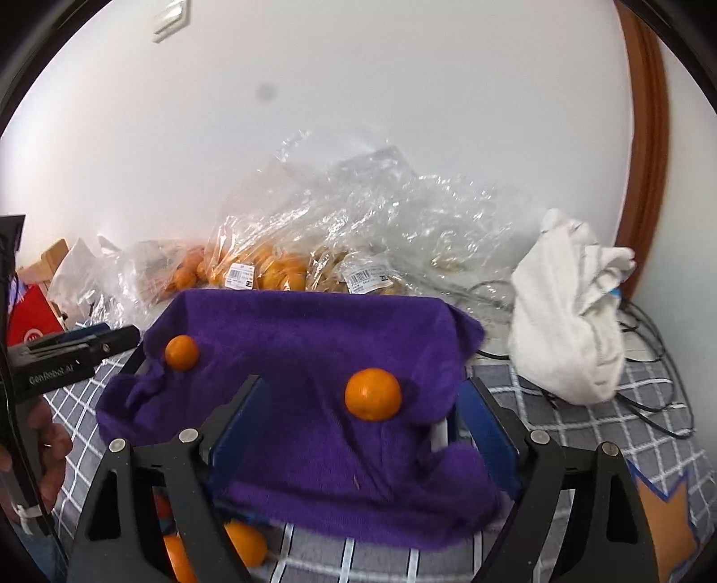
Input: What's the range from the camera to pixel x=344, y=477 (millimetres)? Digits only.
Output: 168
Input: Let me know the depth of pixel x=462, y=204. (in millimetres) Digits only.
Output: 284
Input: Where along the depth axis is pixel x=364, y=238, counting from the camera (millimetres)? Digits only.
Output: 342
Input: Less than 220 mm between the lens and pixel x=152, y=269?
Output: no
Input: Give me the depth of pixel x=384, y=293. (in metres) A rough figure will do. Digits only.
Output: 0.31
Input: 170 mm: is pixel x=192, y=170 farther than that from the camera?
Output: yes
